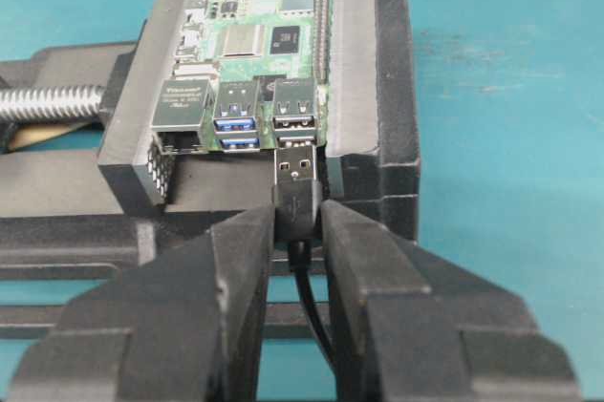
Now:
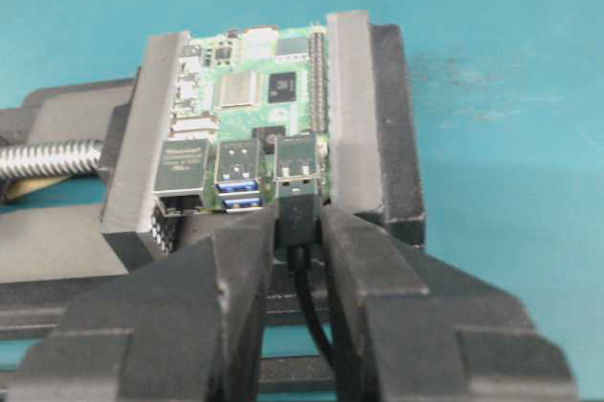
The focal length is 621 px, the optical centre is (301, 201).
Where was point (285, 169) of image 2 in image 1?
[283, 109]
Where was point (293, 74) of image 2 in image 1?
[297, 27]
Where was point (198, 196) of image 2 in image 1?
[196, 133]
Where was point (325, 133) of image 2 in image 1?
[325, 82]
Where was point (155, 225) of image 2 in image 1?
[151, 161]
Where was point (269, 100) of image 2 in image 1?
[272, 51]
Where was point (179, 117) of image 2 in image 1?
[181, 63]
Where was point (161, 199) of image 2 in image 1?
[159, 134]
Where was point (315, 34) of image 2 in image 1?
out of view
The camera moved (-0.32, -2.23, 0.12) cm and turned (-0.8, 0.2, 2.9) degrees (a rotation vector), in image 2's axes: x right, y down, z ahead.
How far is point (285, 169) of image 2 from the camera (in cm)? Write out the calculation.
Match in image 1: (283, 109)
Lens distortion: small
Corrected for the turn = (283, 109) rotated by (0.8, -0.2, -2.9) degrees = (276, 101)
Parallax in y = 101 - 169 = -68 px
Pixels from centre = 101 - 201 = -100 px
Depth = (focal length * move down - pixels from centre * move ahead) / parallax = (621 * (-2.23) - (-100) * 0.12) / (-68) = (-1384.83 - (-12)) / (-68) = -1372.83 / (-68) = 20.2 cm
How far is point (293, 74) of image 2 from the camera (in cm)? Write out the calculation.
Match in image 1: (297, 27)
Lens distortion: small
Corrected for the turn = (297, 27) rotated by (0.8, -0.2, -2.9) degrees = (286, 18)
Parallax in y = 18 - 74 = -56 px
Pixels from centre = 18 - 201 = -183 px
Depth = (focal length * move down - pixels from centre * move ahead) / parallax = (621 * (-2.23) - (-183) * 0.12) / (-56) = (-1384.83 - (-21.96)) / (-56) = -1362.87 / (-56) = 24.3 cm
